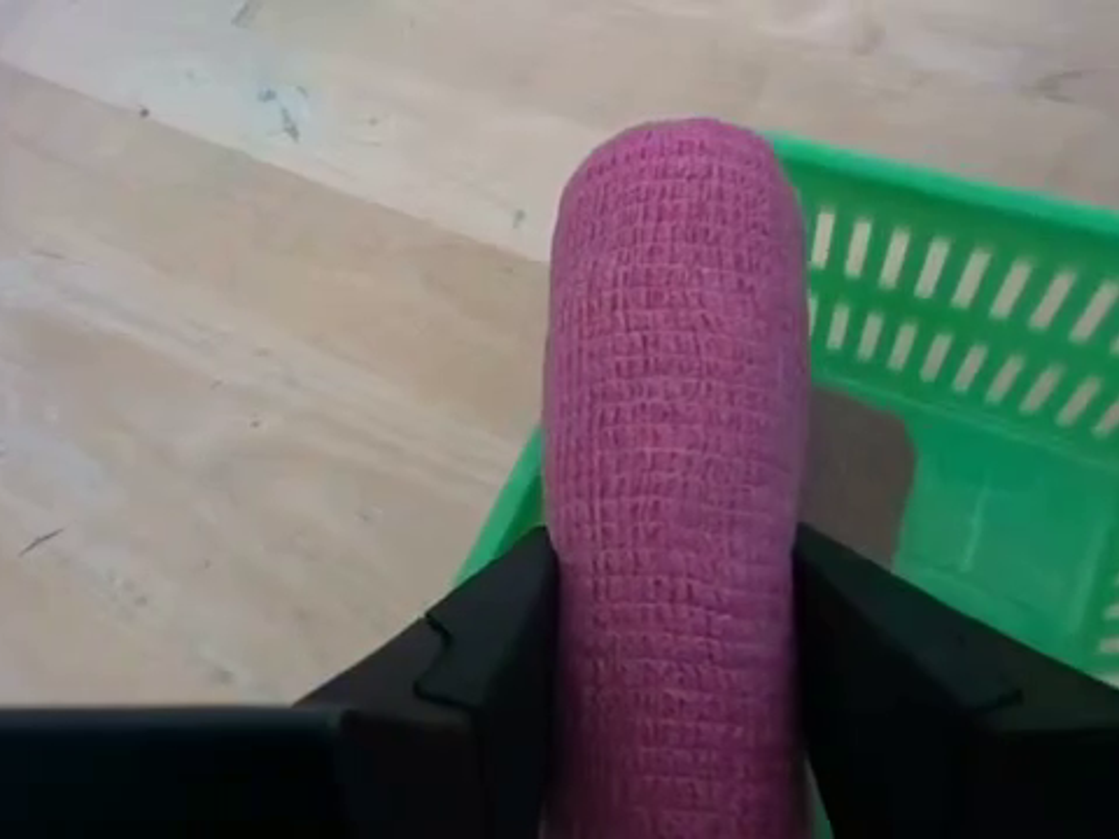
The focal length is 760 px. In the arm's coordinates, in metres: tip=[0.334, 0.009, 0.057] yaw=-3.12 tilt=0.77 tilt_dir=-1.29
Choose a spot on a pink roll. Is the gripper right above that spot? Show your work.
Pink roll: at (677, 443)
Going straight down, the gripper lands at: (666, 553)
Error right in the image ≈ 0.005 m
Error up in the image ≈ 0.007 m
Image right, in the arm's axes = (cos(yaw), sin(yaw)) = (cos(-3.12), sin(-3.12)) = (-1.000, -0.022)
Image up, in the arm's axes = (-sin(yaw), cos(yaw)) = (0.022, -1.000)
Move = error right × image right + error up × image up = 0.005 × (-1.000, -0.022) + 0.007 × (0.022, -1.000) = (-0.005, -0.007) m
Goal = tip + move = (0.334, 0.009) + (-0.005, -0.007) = (0.329, 0.002) m
Length of the move = √((-0.005)² + (-0.007)²) = 0.009 m
Lined up (within 0.02 m)? 0.009 < 0.02, so yes
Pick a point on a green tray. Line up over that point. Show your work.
Green tray: at (1054, 395)
Going straight down, the gripper lands at: (666, 553)
Error right in the image ≈ 0.073 m
Error up in the image ≈ 0.039 m
Image right, in the arm's axes = (cos(yaw), sin(yaw)) = (cos(-3.12), sin(-3.12)) = (-1.000, -0.022)
Image up, in the arm's axes = (-sin(yaw), cos(yaw)) = (0.022, -1.000)
Move = error right × image right + error up × image up = 0.073 × (-1.000, -0.022) + 0.039 × (0.022, -1.000) = (-0.072, -0.041) m
Goal = tip + move = (0.334, 0.009) + (-0.072, -0.041) = (0.262, -0.032) m
Length of the move = √((-0.072)² + (-0.041)²) = 0.083 m
Already lined up (within 0.02 m)? 0.083 ≥ 0.02, so no
